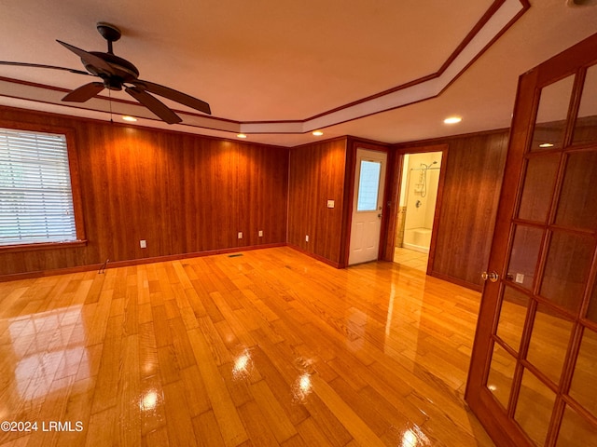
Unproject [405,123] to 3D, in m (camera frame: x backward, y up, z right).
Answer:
(-2.86, 1.20, 1.28)

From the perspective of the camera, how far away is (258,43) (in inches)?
64.8

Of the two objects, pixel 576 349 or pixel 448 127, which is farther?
pixel 448 127

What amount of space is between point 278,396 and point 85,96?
2.59m

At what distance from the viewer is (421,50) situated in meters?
1.62

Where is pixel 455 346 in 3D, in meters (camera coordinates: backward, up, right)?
(-2.14, -1.11, 1.41)

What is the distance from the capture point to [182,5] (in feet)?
4.32

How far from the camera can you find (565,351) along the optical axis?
1.00 metres

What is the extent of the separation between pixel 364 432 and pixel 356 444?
91mm

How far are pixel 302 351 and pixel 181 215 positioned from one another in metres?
3.26

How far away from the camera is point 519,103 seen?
1.29m

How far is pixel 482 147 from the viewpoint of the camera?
3209 millimetres

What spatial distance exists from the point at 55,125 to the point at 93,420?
3652mm

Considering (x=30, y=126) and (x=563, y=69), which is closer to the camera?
(x=563, y=69)

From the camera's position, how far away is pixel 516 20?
1106 millimetres

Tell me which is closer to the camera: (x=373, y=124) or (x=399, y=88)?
(x=399, y=88)

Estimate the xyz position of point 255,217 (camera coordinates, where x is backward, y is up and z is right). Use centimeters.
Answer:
(-498, 13, -90)

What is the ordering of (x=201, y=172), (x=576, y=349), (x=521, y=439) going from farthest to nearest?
(x=201, y=172) → (x=521, y=439) → (x=576, y=349)

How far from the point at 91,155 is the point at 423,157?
6.62 meters

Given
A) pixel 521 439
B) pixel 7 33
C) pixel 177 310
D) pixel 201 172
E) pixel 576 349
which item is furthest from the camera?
pixel 201 172

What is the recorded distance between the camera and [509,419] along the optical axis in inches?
49.6

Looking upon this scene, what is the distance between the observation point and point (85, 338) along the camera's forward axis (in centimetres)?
209

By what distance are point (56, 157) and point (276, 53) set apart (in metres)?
3.47
